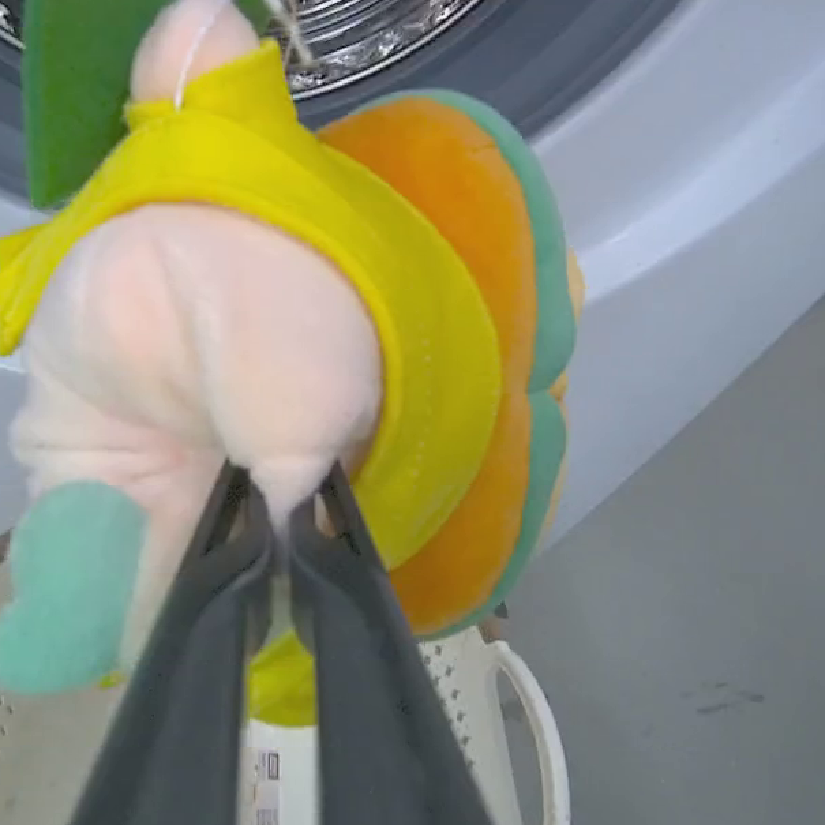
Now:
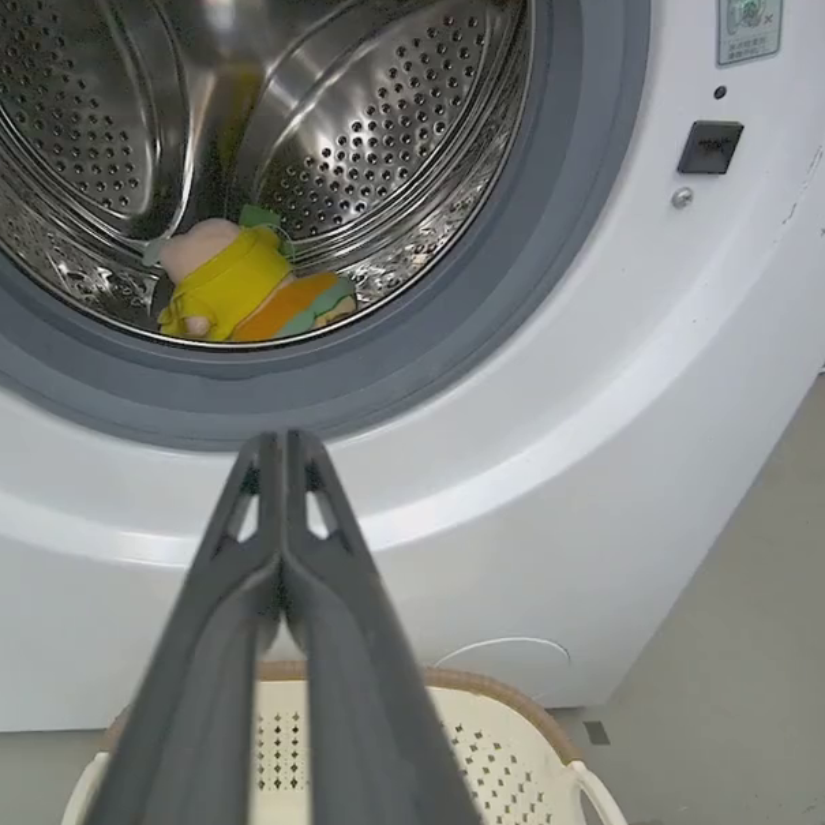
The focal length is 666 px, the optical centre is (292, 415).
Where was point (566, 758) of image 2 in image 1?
[489, 637]
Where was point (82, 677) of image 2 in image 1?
out of view
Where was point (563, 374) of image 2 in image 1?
[600, 188]
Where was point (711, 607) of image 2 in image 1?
[621, 495]
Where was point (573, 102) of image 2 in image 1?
out of view
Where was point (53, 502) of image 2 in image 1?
out of view
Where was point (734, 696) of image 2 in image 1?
[632, 582]
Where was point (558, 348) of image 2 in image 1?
[605, 148]
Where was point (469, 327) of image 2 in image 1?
[507, 93]
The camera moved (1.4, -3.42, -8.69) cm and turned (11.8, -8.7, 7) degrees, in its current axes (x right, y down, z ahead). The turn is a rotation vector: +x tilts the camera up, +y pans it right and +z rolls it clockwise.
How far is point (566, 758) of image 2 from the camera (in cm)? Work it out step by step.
Match in image 1: (489, 637)
Lens distortion: small
Corrected for the turn = (489, 637) rotated by (-11.8, 8.7, -7) degrees = (671, 787)
Shift in x = 671 - 566 = 105 px
Pixels from centre = 671 - 292 = 379 px
Depth = (focal length * move right - pixels from centre * move ahead) / shift = (666 * 1.4 - 379 * (-8.69)) / 105 = (932.4 - (-3293.51)) / 105 = 4225.91 / 105 = 40.2 cm
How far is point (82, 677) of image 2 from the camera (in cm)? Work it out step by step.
Match in image 1: out of view, so can't triangulate
Estimated depth: about 48.1 cm
